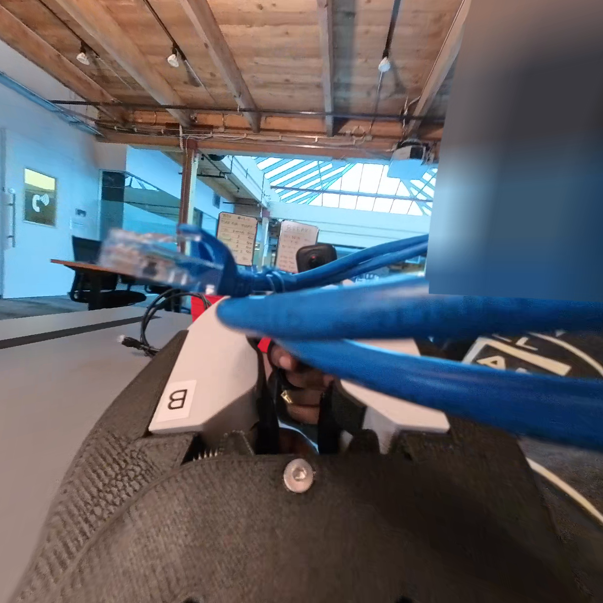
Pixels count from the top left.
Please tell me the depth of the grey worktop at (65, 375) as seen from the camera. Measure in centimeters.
about 33.8 cm
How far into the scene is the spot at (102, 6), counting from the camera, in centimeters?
about 269.5 cm
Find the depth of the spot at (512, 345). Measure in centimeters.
about 21.6 cm
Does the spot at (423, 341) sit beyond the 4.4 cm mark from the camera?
yes
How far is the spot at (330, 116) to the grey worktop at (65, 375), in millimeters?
about 4361 mm
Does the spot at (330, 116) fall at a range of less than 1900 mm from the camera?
no
